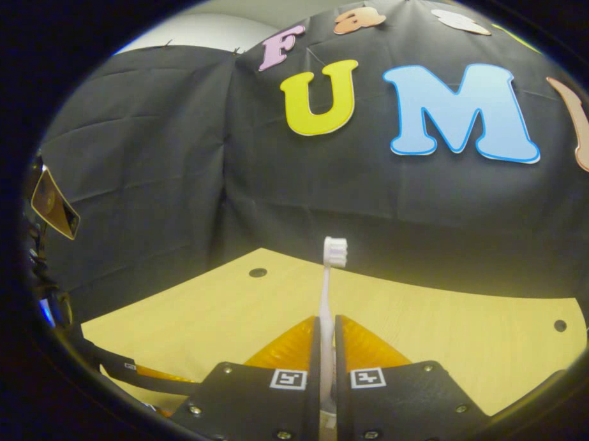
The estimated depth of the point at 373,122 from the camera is eighteen inches.
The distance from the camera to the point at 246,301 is seventeen inches.
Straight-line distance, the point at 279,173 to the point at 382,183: fifteen inches.
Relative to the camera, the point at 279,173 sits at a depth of twenty-nine inches.
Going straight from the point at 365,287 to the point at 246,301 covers eleven inches.
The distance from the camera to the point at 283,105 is twenty-six inches.
